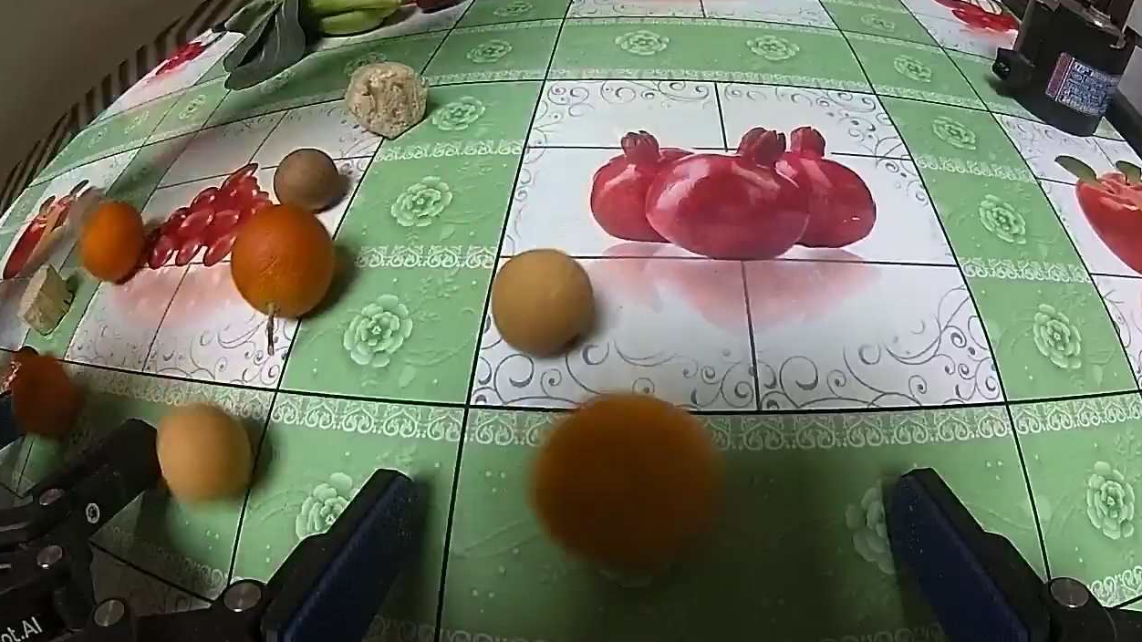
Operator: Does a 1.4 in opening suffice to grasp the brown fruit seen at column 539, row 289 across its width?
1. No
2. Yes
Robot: 2
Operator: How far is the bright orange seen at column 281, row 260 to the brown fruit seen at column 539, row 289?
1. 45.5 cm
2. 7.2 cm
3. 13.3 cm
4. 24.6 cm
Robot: 2
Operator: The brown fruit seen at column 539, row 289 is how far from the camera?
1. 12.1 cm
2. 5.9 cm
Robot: 1
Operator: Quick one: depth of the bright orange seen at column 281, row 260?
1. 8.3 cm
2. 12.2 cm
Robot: 2
